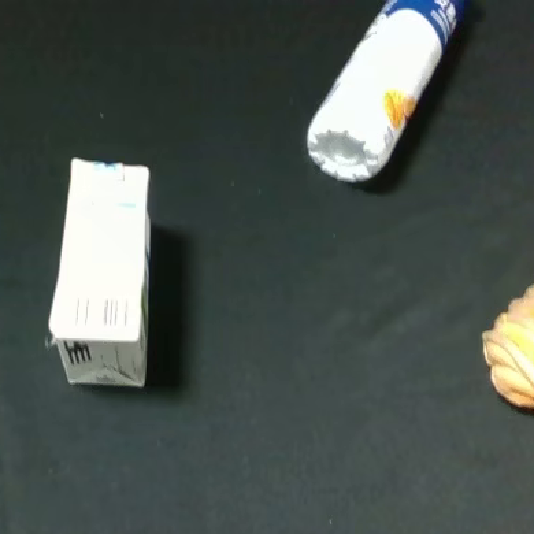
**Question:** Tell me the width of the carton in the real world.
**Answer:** 4.3 centimetres

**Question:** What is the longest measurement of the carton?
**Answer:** 11.7 centimetres

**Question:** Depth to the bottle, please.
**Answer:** 48.6 centimetres

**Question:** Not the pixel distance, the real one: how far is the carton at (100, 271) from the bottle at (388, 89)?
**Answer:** 21.0 centimetres

